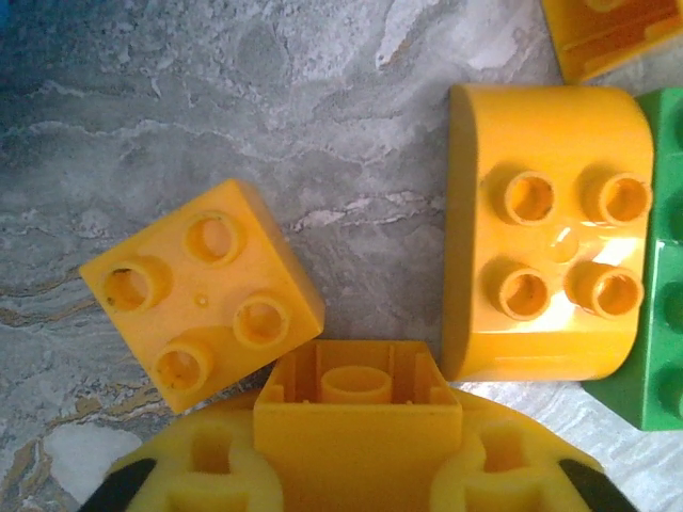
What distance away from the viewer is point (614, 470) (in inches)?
3.98

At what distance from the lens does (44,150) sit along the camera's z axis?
8.7cm

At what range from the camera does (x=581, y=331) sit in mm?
76

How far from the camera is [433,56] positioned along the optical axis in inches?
3.44

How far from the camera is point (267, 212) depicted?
8.5cm

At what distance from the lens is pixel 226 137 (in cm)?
8.8

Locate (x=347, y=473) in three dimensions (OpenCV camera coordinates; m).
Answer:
(0.000, 0.032, 0.062)

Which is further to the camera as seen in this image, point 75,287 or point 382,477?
point 75,287

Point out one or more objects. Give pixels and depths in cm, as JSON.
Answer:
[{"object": "rounded yellow brick", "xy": [550, 277], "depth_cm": 7.4}, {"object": "green brick", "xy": [653, 321], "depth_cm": 7.7}, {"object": "square yellow brick", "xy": [204, 293], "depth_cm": 7.3}]

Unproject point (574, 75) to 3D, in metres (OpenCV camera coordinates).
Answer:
(0.047, -0.038, 0.086)

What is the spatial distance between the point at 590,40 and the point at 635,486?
0.104 m

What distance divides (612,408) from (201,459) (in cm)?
8.2

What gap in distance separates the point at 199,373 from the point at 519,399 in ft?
0.236

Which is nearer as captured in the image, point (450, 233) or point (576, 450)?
point (576, 450)

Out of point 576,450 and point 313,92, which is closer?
point 576,450

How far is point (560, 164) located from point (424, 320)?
1.67 inches

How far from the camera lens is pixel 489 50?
0.088 m

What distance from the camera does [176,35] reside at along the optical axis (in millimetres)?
85
